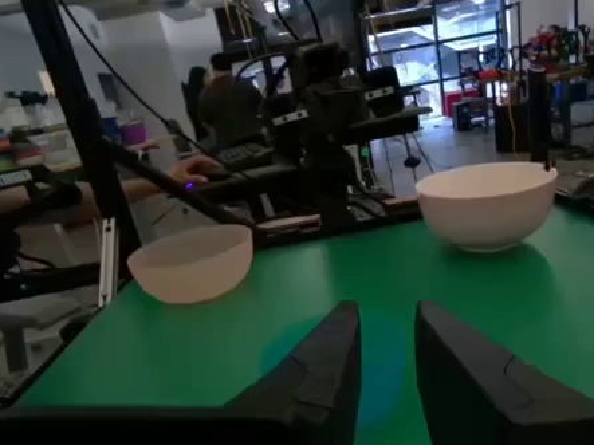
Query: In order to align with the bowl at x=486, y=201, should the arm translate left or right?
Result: Right.
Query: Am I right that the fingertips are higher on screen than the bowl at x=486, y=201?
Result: No.
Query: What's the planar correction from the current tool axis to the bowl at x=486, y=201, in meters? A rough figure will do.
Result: Right: 0.15 m, then down: 0.08 m.
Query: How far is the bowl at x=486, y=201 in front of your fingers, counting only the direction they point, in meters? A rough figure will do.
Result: 0.39 m.
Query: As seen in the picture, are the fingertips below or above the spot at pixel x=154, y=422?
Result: Above.
